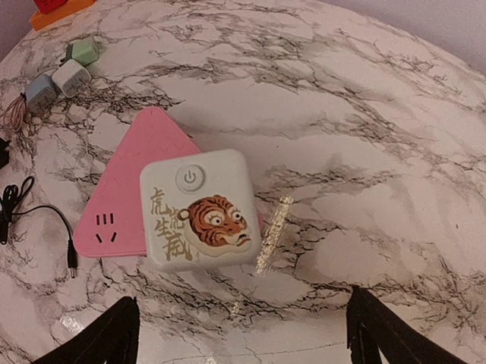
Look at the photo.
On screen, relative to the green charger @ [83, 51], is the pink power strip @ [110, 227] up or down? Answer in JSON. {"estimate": "down"}
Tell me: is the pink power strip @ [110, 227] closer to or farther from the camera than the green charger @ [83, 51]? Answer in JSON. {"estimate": "closer"}
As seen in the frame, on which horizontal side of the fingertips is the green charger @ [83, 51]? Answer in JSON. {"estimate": "left"}
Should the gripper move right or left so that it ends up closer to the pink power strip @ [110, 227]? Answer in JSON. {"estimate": "left"}
